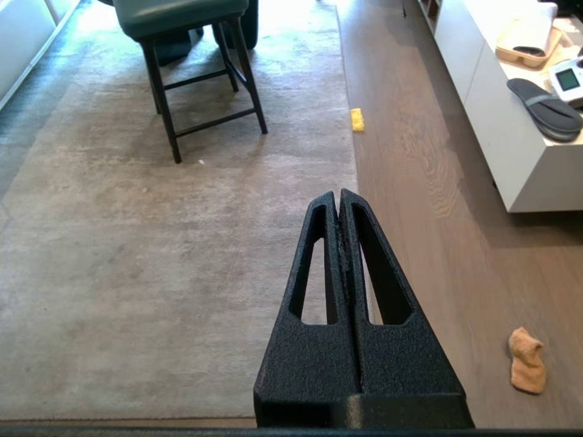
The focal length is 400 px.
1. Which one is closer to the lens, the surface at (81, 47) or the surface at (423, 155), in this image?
the surface at (423, 155)
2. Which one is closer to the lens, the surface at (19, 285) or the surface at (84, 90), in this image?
the surface at (19, 285)
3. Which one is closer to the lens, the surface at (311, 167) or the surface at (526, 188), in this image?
the surface at (526, 188)
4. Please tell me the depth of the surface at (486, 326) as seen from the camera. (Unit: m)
1.16 m
